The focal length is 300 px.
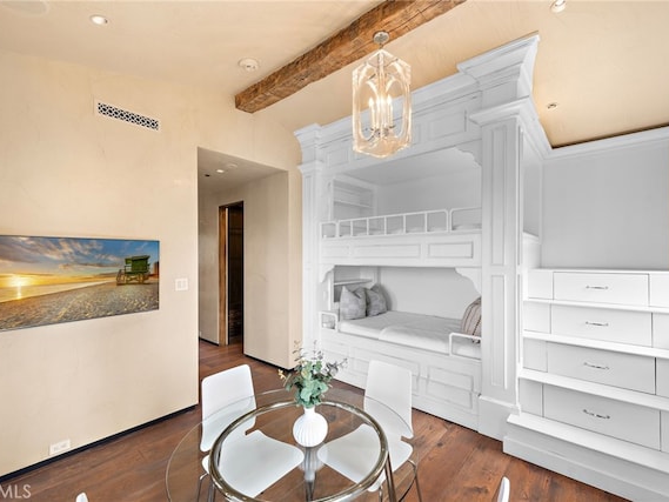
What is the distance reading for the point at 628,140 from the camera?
120 inches

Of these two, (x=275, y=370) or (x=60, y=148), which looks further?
(x=275, y=370)

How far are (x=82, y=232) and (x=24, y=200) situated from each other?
1.20 ft

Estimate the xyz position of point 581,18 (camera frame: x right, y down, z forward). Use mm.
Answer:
(1497, -1411, 1798)

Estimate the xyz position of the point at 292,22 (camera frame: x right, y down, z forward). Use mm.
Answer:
(-282, -1533, 2038)

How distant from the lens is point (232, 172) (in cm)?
382

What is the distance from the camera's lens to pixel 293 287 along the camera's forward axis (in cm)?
381

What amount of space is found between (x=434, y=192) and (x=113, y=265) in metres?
3.59

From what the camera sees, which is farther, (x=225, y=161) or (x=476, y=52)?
(x=225, y=161)

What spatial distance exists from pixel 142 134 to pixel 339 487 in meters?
2.92

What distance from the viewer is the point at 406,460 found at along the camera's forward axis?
1.53 m

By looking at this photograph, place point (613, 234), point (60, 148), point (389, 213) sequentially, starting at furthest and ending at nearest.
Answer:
point (389, 213) → point (613, 234) → point (60, 148)

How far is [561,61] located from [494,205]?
44.0 inches

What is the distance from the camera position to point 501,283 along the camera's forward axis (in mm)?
2356

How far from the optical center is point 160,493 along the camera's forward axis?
1.89 meters

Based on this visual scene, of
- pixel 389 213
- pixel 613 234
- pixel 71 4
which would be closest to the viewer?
pixel 71 4

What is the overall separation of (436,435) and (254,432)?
1552 millimetres

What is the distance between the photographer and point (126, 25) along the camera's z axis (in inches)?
78.5

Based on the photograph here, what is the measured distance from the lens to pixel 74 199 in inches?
89.8

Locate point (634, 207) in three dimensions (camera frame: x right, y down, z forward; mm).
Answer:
(3118, -453, 3071)

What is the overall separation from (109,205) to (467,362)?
3221 millimetres

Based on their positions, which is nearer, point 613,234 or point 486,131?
point 486,131

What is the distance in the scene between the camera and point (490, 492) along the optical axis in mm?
1838
